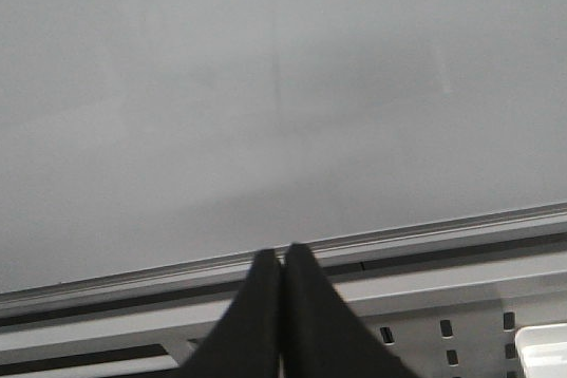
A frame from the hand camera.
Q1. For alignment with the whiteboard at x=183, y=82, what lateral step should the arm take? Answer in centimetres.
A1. For the whiteboard at x=183, y=82: 4.7 centimetres to the left.

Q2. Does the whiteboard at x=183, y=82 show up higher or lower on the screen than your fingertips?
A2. In the photo, the whiteboard at x=183, y=82 appears higher than the fingertips.

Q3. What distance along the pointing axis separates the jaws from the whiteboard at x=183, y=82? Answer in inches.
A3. Still 5.7 inches.

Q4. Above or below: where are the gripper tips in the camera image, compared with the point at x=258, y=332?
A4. In the camera image, the gripper tips are above the point at x=258, y=332.

